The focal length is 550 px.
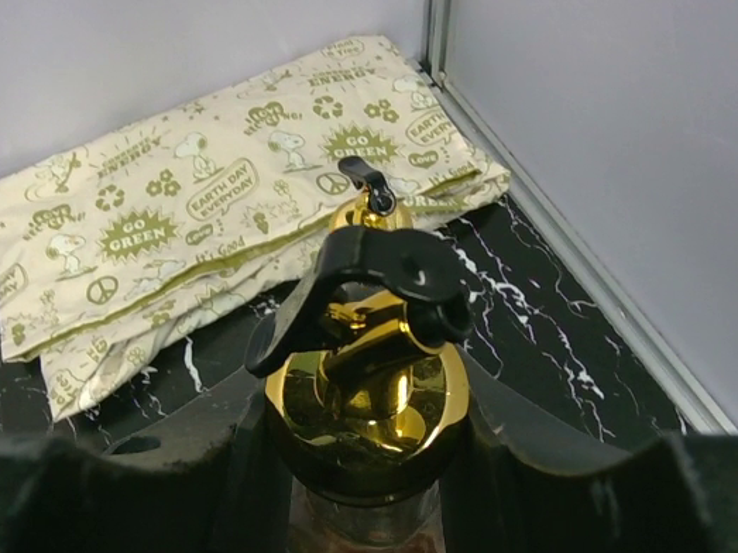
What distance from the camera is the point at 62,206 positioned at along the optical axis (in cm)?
54.9

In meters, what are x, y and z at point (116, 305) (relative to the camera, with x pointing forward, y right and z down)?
(0.490, -0.224, 0.026)

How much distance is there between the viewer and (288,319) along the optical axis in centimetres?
10.2

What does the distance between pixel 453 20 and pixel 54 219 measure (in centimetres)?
48.7

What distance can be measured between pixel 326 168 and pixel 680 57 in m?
0.30

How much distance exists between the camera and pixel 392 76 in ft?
1.95

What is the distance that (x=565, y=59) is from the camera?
502 millimetres

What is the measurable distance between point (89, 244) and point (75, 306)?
2.56 inches

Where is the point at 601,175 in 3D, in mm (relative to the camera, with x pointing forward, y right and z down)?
(521, 221, -96)

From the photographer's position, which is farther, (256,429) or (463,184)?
(463,184)

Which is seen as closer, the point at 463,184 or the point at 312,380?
the point at 312,380

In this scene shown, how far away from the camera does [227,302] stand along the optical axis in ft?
1.62

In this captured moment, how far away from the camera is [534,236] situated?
53.7 centimetres

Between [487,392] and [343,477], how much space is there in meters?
0.03

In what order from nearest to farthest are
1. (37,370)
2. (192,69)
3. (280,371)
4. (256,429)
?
(256,429) → (280,371) → (37,370) → (192,69)

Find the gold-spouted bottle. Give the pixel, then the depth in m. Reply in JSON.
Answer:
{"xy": [366, 387], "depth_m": 0.103}

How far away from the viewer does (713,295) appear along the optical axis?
1.482 ft

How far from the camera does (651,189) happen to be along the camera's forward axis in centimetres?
46.8
